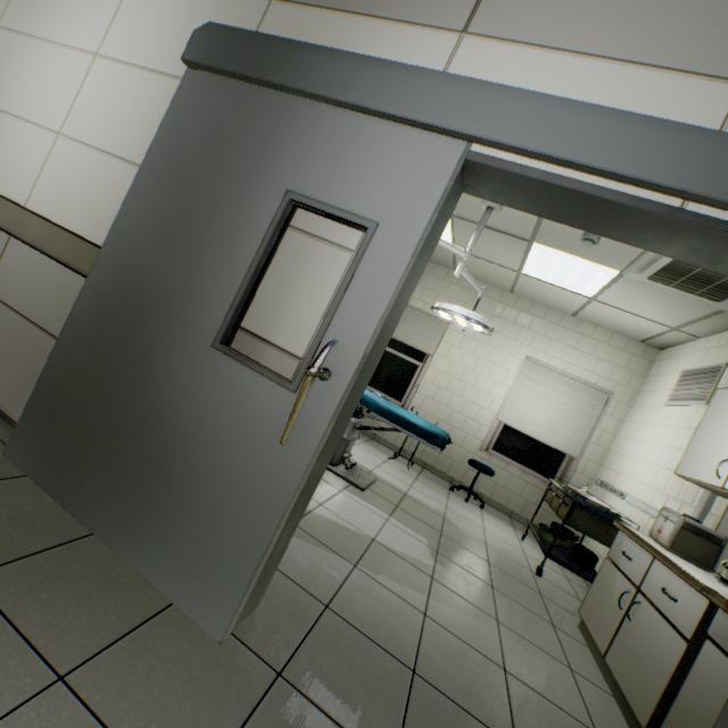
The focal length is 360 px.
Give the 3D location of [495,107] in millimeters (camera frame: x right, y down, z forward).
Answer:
(468, -913, 1296)

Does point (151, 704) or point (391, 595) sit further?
point (391, 595)

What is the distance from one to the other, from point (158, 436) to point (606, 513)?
4188mm

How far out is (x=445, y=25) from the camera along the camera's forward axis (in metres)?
1.52

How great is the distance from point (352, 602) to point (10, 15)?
4210 millimetres

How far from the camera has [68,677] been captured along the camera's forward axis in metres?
1.08

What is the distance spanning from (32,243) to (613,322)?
6347 mm

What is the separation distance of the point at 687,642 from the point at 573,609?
166 centimetres

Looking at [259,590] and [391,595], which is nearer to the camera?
[259,590]

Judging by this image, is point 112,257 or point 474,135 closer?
point 474,135

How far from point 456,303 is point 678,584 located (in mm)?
4805

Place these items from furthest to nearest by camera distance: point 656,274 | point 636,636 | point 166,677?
point 656,274 → point 636,636 → point 166,677

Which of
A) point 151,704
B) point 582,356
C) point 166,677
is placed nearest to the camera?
point 151,704

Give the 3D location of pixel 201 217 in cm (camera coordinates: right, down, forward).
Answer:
(-74, -66, 165)

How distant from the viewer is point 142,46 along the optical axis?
199 centimetres

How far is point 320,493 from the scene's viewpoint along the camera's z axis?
3188 millimetres

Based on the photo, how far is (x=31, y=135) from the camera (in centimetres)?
216

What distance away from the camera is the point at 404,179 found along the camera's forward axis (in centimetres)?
141

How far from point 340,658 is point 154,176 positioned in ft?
7.83

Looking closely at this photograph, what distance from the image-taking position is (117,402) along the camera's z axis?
1.66m

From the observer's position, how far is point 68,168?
2.04 meters

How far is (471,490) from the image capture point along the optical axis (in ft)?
18.1

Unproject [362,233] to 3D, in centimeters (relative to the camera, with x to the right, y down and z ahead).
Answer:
(-1, -54, 152)
